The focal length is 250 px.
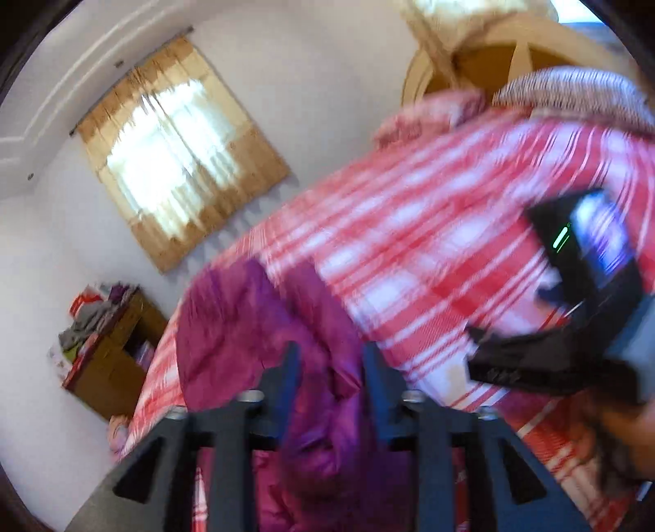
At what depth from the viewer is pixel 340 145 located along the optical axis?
210.1 centimetres

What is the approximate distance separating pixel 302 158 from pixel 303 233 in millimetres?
1623

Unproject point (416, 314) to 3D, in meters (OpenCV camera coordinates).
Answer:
(0.102, 0.039, 0.285)

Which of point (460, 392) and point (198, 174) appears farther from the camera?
point (198, 174)

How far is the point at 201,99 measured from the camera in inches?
61.00

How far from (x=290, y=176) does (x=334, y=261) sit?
6.149 feet

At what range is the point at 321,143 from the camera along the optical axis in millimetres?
2053

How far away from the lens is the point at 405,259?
38.0cm

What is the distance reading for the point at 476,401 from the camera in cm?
16.5

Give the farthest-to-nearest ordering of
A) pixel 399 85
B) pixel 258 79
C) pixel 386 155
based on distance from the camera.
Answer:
pixel 258 79 → pixel 399 85 → pixel 386 155

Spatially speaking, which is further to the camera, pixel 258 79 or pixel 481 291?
pixel 258 79

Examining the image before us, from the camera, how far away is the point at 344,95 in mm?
1904

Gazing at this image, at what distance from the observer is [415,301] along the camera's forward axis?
0.988 feet

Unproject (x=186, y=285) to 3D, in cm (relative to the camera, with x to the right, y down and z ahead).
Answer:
(-141.5, 3.6, 219.1)

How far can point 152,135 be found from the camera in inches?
60.11

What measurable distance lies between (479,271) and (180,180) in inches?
89.58

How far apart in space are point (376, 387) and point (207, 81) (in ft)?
8.321
